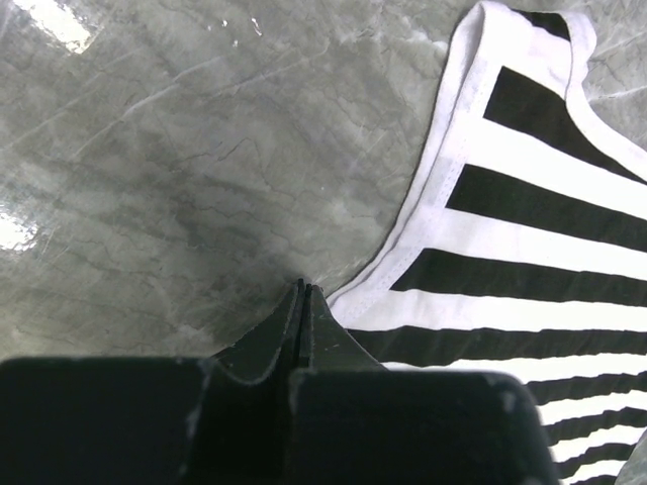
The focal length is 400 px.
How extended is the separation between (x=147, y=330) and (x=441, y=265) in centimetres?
12.3

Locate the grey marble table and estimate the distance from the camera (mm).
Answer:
[182,152], 119 mm

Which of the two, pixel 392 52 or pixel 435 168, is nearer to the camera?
pixel 392 52

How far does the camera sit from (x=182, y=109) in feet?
0.377

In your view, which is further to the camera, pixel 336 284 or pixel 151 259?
pixel 336 284

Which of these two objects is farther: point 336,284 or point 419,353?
point 419,353

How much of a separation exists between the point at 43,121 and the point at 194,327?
7.7 cm

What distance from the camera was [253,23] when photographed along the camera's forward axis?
115mm

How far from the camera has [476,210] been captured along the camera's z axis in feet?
0.576

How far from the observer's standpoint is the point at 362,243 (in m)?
0.159

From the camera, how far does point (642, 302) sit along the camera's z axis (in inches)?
11.07

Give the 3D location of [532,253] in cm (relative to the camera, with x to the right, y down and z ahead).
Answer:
(10.9, 0.4, 20.4)

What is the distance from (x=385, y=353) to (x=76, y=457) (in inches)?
6.36

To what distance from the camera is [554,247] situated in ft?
0.693

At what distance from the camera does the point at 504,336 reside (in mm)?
217

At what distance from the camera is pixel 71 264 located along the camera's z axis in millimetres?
116

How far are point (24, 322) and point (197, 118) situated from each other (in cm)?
7.9

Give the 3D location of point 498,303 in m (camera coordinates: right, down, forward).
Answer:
(0.092, 0.031, 0.205)
